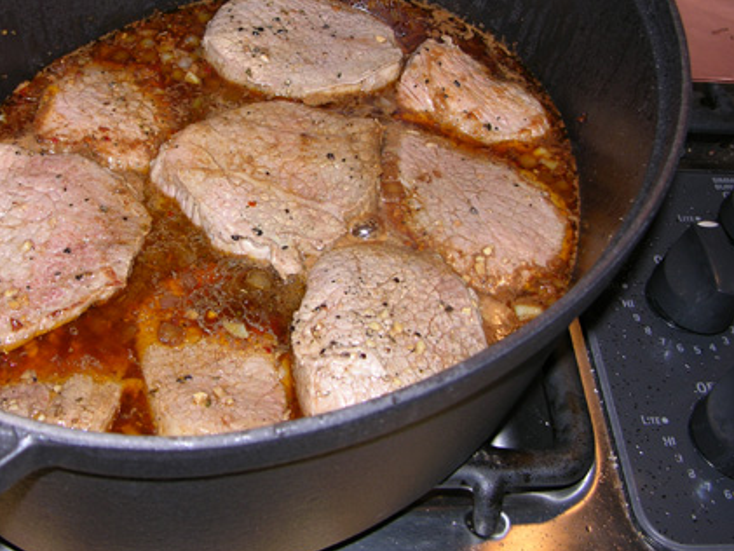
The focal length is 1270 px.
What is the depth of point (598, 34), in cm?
56.5
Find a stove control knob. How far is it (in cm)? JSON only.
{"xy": [698, 281], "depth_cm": 51.8}
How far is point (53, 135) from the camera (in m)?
0.557
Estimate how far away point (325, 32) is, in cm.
60.0
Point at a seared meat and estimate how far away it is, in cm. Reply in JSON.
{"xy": [21, 246], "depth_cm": 51.8}
